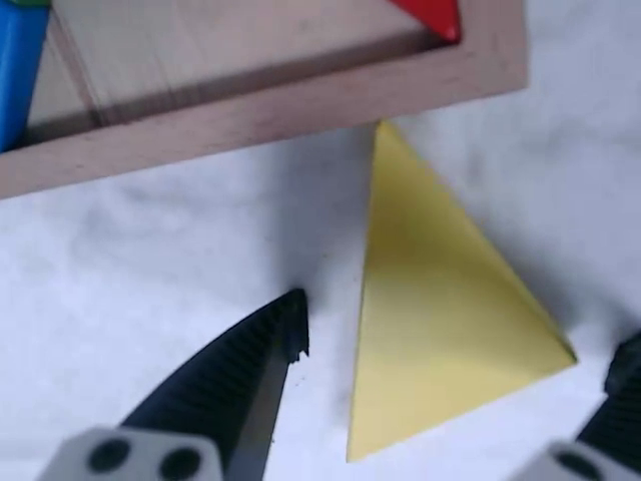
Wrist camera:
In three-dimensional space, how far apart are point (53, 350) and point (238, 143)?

10.9cm

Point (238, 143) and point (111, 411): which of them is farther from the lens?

Point (111, 411)

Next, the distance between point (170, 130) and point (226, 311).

5.7cm

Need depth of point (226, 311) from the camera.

13.4cm

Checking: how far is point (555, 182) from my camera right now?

10.1cm

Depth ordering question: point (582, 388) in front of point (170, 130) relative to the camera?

No

